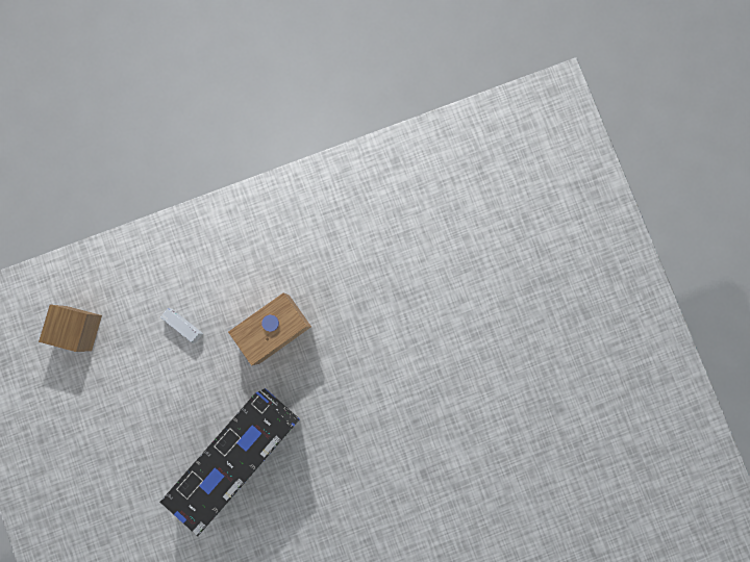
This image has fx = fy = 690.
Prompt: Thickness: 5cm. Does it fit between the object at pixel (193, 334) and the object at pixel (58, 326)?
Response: Yep.

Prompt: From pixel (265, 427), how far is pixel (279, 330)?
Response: 13cm.

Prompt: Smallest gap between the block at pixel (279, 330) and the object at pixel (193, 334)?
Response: 5cm.

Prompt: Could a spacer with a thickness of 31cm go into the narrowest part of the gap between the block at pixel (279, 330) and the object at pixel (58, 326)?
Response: Nope.

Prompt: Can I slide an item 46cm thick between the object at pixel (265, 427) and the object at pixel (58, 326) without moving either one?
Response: Nope.

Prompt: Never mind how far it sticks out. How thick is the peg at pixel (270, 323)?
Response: 2cm.

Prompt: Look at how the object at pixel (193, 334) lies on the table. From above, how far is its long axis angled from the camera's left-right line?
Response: 38°.

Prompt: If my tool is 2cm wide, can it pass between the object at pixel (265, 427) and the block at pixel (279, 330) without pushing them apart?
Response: Yep.

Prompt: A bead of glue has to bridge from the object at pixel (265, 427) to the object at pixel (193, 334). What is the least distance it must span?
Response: 12cm.

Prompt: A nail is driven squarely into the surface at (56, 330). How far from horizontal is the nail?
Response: 90°.

